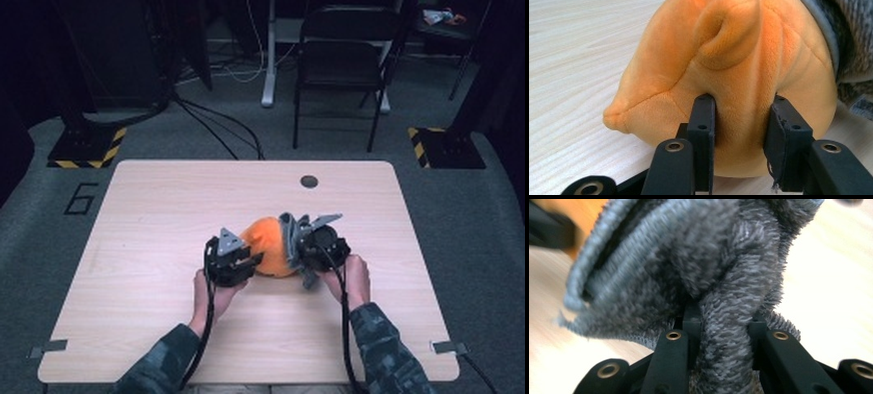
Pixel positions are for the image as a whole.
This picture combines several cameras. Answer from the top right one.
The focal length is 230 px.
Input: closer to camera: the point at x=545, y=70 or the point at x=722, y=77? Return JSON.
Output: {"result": "point at x=722, y=77"}
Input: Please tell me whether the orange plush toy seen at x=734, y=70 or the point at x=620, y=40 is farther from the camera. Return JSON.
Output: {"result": "point at x=620, y=40"}
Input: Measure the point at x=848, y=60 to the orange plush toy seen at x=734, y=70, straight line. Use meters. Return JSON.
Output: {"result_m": 0.080}
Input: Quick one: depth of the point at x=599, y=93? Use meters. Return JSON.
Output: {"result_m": 0.213}
